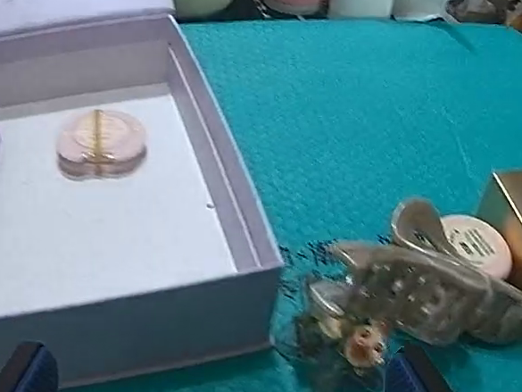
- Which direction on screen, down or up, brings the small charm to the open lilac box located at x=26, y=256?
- up
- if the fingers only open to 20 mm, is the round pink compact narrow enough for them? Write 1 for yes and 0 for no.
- 0
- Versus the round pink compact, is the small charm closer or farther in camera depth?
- closer
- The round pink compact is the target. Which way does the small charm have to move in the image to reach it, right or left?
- left
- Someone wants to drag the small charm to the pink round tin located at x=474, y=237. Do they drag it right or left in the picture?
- right
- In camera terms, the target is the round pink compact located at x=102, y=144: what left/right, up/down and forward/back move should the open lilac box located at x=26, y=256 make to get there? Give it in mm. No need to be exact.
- right by 32 mm, up by 63 mm and forward by 43 mm
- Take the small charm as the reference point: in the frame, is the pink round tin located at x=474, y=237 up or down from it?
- up
